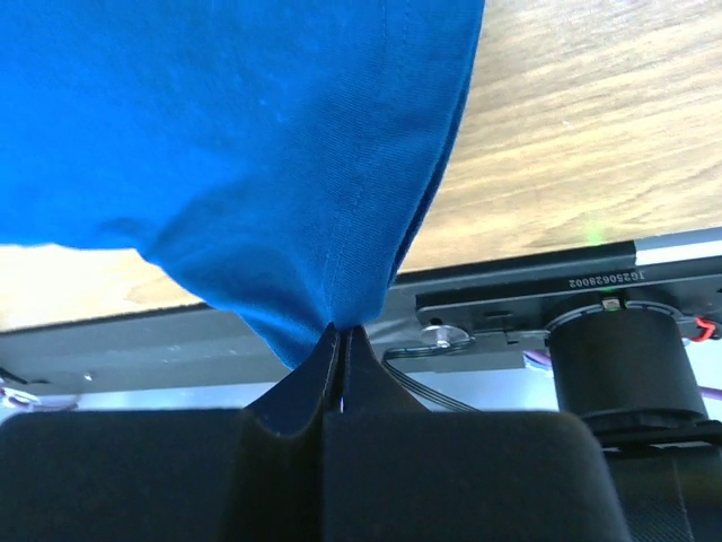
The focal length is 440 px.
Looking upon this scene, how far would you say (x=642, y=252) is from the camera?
0.21 meters

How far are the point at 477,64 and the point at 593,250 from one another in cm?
11.8

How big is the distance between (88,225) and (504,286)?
204mm

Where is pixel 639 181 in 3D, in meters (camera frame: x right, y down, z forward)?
(0.104, -0.035, 0.165)

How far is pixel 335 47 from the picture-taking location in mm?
125

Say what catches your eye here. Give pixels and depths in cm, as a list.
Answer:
- navy fabric [226,147]: 15.5 cm

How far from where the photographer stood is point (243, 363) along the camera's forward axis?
0.35 metres

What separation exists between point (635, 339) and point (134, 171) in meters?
0.23

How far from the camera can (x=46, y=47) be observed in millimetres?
128

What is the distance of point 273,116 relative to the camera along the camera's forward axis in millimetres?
143

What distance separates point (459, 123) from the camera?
0.466 ft

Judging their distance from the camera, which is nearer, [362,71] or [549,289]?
[362,71]

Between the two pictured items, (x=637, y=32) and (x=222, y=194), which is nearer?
(x=637, y=32)

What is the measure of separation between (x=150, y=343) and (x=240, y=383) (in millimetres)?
90

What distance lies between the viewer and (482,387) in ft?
1.16

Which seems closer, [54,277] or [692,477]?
[692,477]

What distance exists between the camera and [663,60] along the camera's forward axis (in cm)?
12.6

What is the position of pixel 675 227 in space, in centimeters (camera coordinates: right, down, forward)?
(13.2, -1.9, 18.6)
